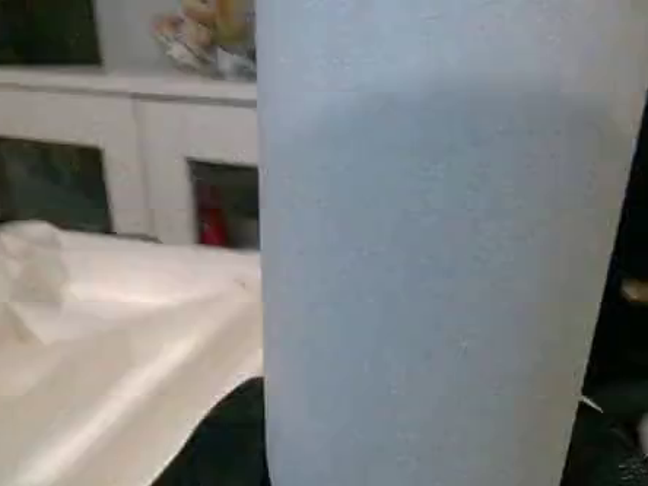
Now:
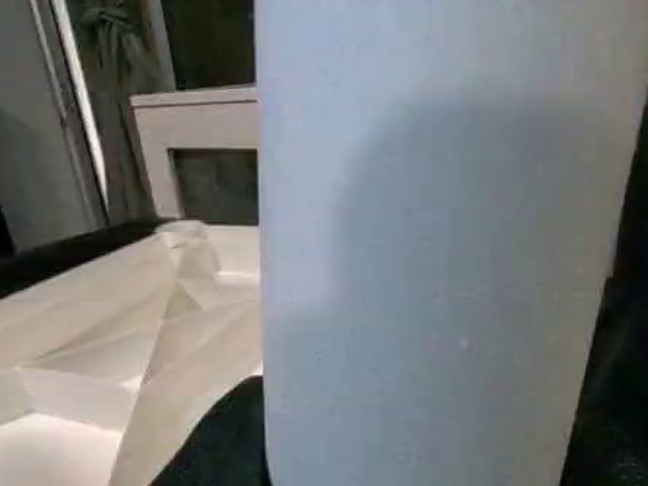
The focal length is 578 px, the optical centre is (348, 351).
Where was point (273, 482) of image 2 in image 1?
on the gripper
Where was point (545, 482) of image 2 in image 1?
on the gripper
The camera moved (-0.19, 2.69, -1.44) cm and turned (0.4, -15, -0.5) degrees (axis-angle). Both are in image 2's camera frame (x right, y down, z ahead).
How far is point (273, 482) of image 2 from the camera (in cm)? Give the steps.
In image 1: it moves with the camera, so can't triangulate
Depth by eye ≈ 6.8 cm
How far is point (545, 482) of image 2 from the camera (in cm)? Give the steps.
In image 1: it moves with the camera, so can't triangulate
Depth by eye ≈ 6.3 cm
